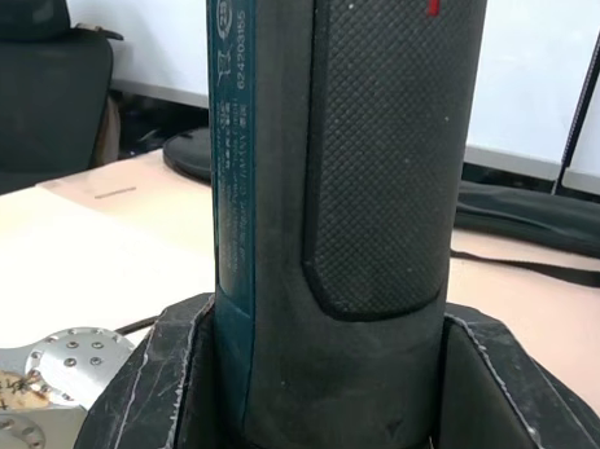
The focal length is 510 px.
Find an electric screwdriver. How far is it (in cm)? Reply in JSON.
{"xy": [346, 45], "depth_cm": 5.8}
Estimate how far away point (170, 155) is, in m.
0.75
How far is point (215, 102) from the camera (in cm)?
6.6
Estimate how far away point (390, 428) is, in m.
0.07
